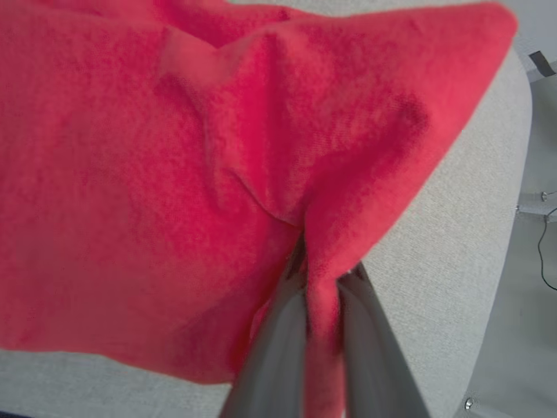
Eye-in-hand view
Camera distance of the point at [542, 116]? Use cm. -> 111.3 cm
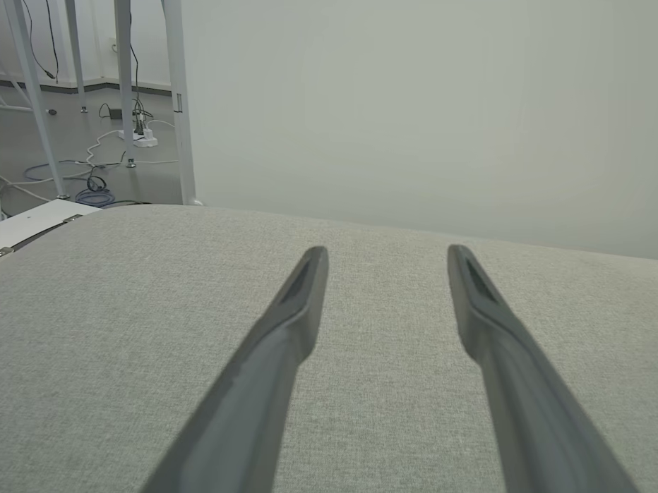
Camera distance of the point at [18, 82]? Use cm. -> 240.8 cm
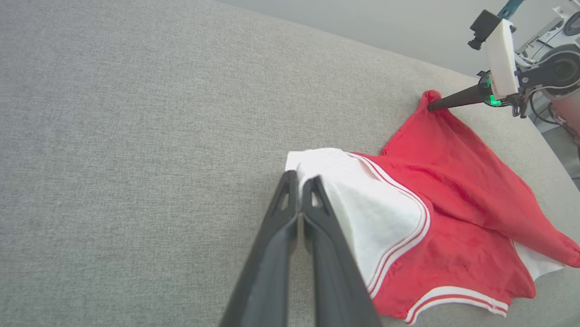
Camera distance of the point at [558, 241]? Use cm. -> 31.4 cm
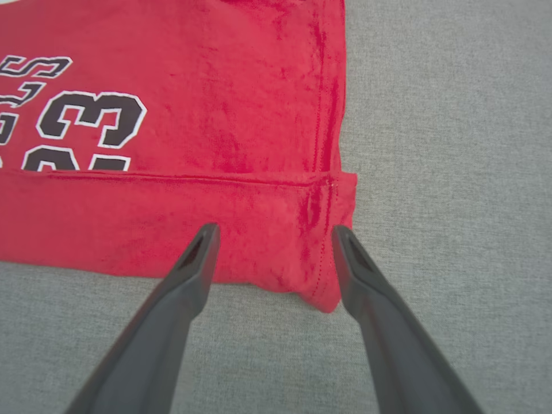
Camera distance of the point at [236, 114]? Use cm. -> 19.7 cm
